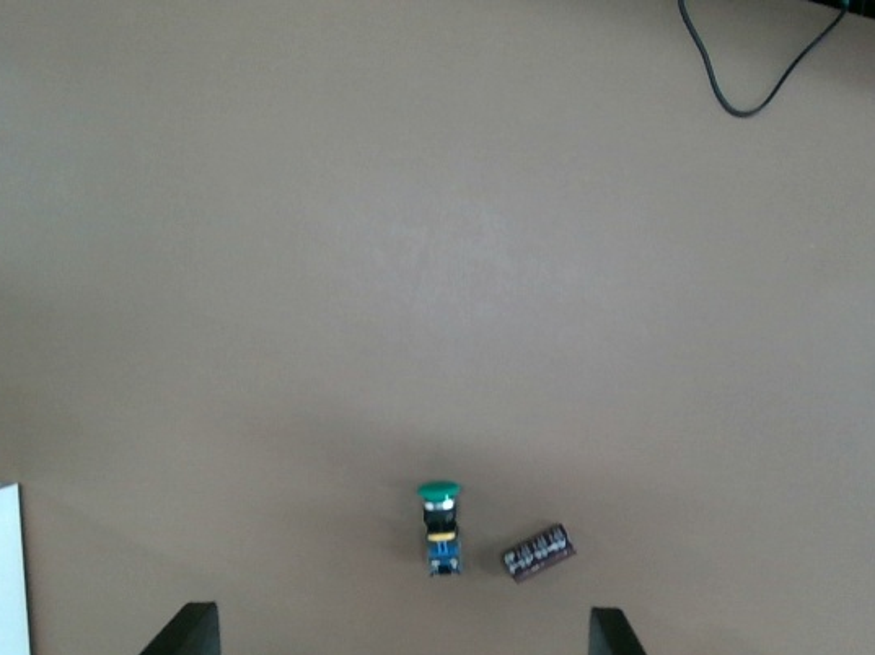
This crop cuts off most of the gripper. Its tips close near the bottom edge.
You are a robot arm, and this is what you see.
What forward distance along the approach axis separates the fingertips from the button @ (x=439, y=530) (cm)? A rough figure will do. Roughly 37 cm ahead of the tips.
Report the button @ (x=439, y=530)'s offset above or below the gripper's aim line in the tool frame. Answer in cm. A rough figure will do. It's 10 cm down in the gripper's frame.
